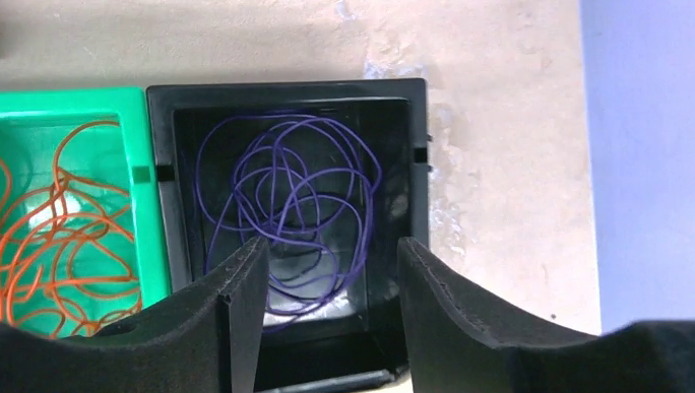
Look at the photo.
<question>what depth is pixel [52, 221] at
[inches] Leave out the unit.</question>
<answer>8.3</answer>
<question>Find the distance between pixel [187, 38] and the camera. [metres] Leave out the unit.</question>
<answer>0.246</answer>
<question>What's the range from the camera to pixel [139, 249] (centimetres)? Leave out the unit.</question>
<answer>17.8</answer>
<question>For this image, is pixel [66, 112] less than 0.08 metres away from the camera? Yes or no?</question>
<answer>no</answer>
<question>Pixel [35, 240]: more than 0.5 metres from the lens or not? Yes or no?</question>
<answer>no</answer>
